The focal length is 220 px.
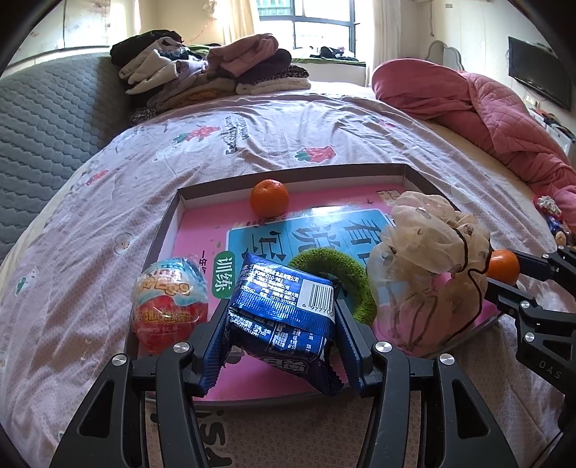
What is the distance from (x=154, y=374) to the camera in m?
0.063

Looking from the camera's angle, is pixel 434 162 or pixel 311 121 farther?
pixel 311 121

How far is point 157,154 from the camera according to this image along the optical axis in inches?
15.27

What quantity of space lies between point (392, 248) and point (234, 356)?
0.119m

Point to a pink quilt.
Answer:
(486, 107)

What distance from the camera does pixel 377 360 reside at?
7.1 cm

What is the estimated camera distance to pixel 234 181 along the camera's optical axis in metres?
0.248

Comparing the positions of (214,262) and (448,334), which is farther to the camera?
(214,262)

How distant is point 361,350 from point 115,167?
0.565m

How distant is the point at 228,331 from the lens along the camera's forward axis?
0.093 metres

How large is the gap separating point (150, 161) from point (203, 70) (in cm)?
95.0

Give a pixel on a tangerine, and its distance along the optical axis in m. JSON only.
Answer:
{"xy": [270, 198], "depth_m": 0.216}

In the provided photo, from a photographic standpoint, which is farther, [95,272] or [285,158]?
[285,158]

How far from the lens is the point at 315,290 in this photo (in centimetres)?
11.3

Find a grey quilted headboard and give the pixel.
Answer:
(43, 125)

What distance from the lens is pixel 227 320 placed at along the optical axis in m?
0.093

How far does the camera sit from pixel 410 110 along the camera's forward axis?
1.873 feet

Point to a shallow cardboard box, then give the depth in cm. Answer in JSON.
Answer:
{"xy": [288, 171], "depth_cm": 25.1}

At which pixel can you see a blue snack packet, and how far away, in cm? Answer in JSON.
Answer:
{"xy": [284, 298], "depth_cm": 10.5}

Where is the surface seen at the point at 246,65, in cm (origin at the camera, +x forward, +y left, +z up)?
(78.0, 18.2, 85.5)

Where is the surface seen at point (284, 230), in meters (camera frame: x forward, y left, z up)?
(0.217, 0.000, 0.016)

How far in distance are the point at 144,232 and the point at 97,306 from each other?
106mm

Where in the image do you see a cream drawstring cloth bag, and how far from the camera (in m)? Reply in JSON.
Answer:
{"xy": [428, 258], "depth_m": 0.096}
